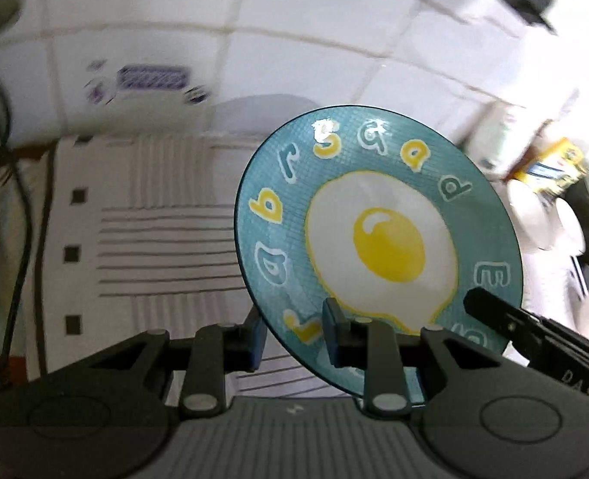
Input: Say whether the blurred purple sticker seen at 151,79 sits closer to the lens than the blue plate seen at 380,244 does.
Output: no
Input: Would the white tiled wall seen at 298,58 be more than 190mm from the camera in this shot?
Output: yes
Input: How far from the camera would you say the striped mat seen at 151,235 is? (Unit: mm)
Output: about 252mm
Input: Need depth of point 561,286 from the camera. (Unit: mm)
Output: about 466mm
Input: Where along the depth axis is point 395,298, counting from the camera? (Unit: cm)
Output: about 18.6cm
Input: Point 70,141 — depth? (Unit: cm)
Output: about 25.1cm
